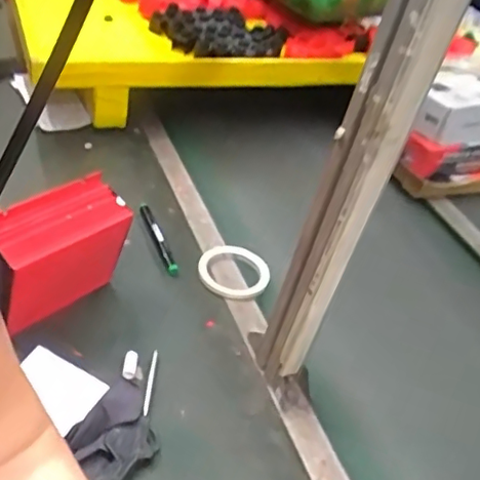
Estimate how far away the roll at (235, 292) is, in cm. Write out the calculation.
Endpoints: (198, 273), (270, 273)
True span: about 10.3 cm
Span in the image = 270 - 198 = 72 px
Focal length: about 620 px
Depth = focal length * true span / span in the image = 620 * 10.3 / 72 = 88.7 cm
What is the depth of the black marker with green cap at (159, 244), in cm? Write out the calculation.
Endpoints: (142, 204), (175, 276)
True span: about 11.8 cm
Span in the image = sqrt((175 - 142)^2 + (276 - 204)^2) = 79 px
Depth = focal length * true span / span in the image = 620 * 11.8 / 79 = 92.6 cm
